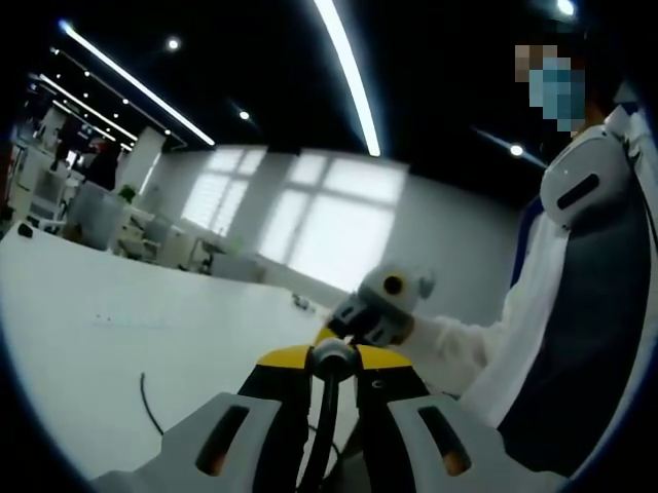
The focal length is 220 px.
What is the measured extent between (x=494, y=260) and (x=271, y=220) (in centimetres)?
283.0

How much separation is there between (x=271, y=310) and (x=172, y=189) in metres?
4.490

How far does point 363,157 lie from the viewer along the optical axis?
2678mm

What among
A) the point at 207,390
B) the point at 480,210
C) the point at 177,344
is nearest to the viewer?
the point at 207,390

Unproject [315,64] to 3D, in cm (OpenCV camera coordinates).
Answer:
(-17.3, -189.5, 165.0)

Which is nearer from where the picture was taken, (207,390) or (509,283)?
(207,390)

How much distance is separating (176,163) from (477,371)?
234.51 inches

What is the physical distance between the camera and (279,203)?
2869 mm

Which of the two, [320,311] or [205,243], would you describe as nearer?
[320,311]

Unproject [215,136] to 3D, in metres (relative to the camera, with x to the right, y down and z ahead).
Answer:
(-2.245, -2.150, 3.360)

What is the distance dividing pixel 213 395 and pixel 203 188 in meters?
4.048

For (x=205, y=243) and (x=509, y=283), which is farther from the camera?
(x=205, y=243)

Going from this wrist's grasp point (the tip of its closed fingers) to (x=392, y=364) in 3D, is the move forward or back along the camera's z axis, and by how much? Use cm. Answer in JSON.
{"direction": "back", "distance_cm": 3.8}

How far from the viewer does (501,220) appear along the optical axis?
2.007 m

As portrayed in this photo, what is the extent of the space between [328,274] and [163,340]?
211.7 cm

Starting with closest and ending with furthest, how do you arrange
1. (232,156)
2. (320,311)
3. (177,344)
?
1. (177,344)
2. (320,311)
3. (232,156)

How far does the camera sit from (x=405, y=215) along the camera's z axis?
2372 millimetres

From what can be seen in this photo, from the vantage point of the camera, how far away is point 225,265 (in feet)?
4.947

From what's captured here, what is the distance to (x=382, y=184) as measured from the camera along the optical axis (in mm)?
2527

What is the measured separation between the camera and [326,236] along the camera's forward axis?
2.585 meters

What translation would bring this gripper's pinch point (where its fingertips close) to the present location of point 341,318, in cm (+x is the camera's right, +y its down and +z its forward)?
(0.8, 2.4, 12.5)

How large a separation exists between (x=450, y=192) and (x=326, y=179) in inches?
62.48

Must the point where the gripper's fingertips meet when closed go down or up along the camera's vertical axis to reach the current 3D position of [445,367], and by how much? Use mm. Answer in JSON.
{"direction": "down", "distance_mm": 135}

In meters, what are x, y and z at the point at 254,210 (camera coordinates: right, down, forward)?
(-1.117, -0.541, 2.974)

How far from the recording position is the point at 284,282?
261.6cm

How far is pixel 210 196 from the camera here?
3334 millimetres

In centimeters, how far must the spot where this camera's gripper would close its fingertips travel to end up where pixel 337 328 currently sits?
11.6
